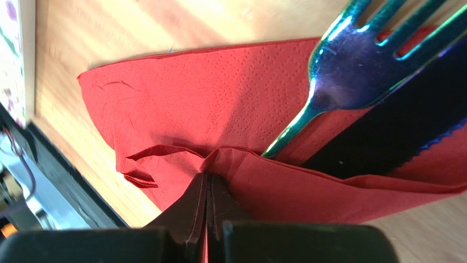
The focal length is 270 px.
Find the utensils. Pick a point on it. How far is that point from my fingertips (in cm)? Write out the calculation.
Where the fingertips would meet: pixel (205, 180), depth ≈ 14.9 cm
Utensils: pixel (344, 57), depth ≈ 7.5 cm
Forward = object depth - fingertip depth = 7.5 - 14.9 = -7.4 cm
Right of the fingertips ≈ 3.9 cm
Down from the fingertips ≈ -4.3 cm
Straight-line distance = sqrt(forward^2 + right^2 + down^2) = sqrt((-7.4)^2 + 3.9^2 + (-4.3)^2) = 9.4 cm
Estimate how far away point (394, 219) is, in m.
0.094
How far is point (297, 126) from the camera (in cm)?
9.6
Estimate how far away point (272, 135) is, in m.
0.107
